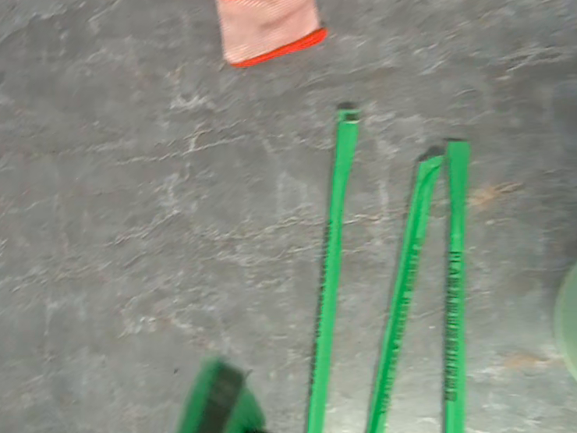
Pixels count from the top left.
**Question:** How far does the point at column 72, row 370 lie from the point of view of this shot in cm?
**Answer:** 38.8 centimetres, roughly.

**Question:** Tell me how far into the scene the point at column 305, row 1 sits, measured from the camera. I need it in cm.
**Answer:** Approximately 35.1 centimetres.

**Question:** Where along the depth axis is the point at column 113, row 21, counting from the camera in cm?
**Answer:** I'd say 36.7 centimetres.

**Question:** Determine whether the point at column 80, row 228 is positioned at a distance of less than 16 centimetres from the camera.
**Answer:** no

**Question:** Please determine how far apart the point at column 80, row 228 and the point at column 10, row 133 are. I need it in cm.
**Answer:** Around 9.0 centimetres, point to point.

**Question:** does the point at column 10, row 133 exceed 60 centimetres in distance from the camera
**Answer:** no

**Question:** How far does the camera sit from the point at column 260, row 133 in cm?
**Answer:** Maybe 36.5 centimetres.

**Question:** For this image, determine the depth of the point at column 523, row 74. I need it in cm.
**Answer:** 35.1 centimetres, roughly.

